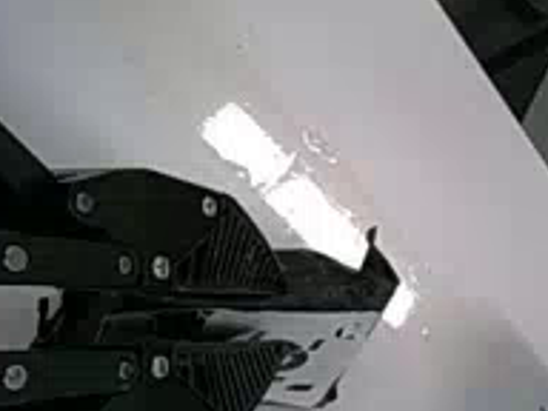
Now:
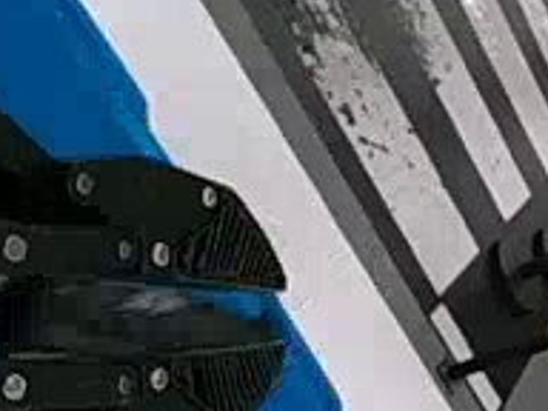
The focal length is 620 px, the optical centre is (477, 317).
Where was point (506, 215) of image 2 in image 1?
out of view
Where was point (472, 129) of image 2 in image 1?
out of view
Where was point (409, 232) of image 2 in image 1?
out of view
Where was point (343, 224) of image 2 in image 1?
out of view
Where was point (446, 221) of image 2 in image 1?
out of view
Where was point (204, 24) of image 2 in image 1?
out of view
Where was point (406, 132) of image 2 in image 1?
out of view
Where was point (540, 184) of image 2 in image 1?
out of view
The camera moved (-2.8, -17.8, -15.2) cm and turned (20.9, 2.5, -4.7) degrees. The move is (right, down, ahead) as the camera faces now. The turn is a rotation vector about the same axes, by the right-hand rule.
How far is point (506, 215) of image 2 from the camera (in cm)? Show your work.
Match in image 1: out of view, so can't triangulate
Estimated depth ≈ 267.6 cm
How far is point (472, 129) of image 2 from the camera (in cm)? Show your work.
Match in image 1: out of view, so can't triangulate
Estimated depth ≈ 264.8 cm
